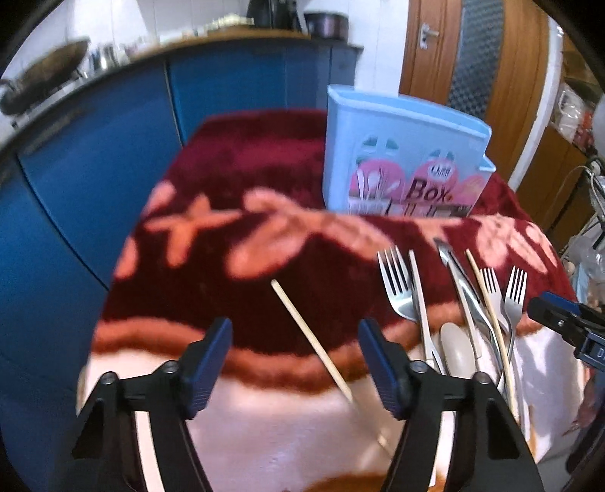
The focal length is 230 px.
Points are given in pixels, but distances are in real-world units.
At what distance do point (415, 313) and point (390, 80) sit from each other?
1509 mm

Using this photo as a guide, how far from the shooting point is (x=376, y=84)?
43.27 inches

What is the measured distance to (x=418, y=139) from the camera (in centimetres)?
15.1

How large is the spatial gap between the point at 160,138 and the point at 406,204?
21.56 inches

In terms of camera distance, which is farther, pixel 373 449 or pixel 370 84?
pixel 370 84

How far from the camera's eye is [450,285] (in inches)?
6.39

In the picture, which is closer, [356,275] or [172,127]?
[356,275]

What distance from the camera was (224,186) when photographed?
0.823 feet

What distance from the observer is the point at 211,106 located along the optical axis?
510 mm

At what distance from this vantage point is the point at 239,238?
0.191 m

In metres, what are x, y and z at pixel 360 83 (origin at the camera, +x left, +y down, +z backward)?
(-0.402, -1.120, -1.146)

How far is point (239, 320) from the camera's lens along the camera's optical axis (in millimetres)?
148

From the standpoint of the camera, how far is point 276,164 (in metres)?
0.267

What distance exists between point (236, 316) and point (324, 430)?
0.092m

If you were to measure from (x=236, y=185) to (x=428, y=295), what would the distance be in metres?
0.225

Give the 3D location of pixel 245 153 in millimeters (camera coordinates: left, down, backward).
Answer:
(70, -143, -287)

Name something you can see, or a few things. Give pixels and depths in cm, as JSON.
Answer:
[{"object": "single chopstick", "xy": [312, 341], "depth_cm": 13.6}, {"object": "blanket", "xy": [242, 170], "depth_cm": 26.2}]

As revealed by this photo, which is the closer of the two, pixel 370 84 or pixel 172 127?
pixel 172 127
